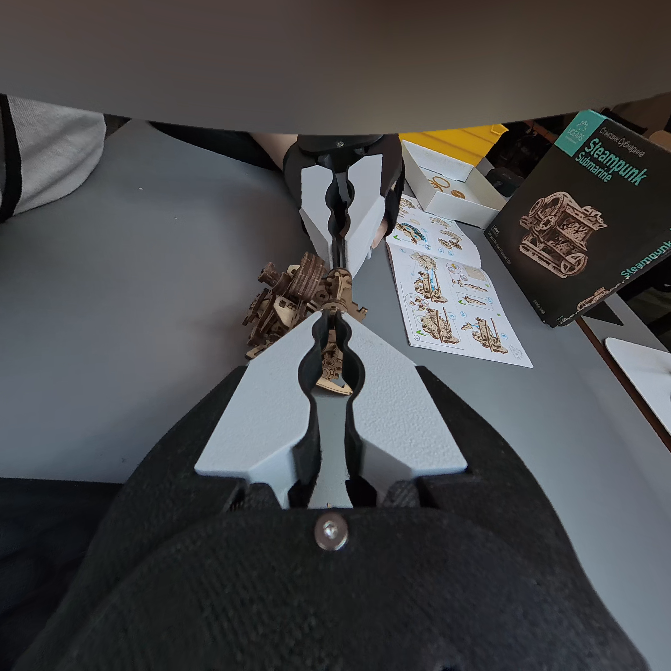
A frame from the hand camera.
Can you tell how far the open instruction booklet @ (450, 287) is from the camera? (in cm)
32.1 cm
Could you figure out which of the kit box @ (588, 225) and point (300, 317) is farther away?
The kit box @ (588, 225)
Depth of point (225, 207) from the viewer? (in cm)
27.9 cm
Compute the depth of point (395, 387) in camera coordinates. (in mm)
86 mm
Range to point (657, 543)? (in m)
0.206 m
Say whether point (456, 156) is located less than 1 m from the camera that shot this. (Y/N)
Y
